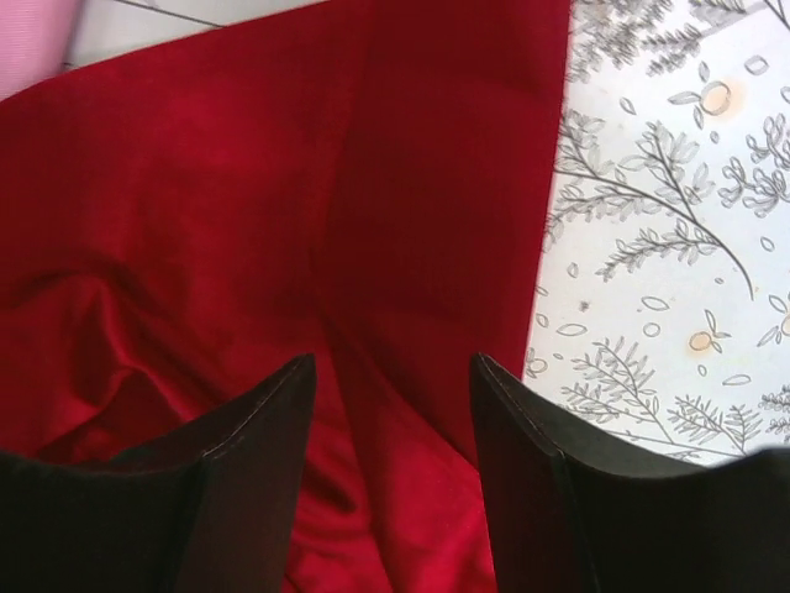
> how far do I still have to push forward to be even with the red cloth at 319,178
0.044 metres
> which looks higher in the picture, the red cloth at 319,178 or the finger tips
The red cloth at 319,178
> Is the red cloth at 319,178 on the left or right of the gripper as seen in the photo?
Left
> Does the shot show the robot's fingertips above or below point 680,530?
Above
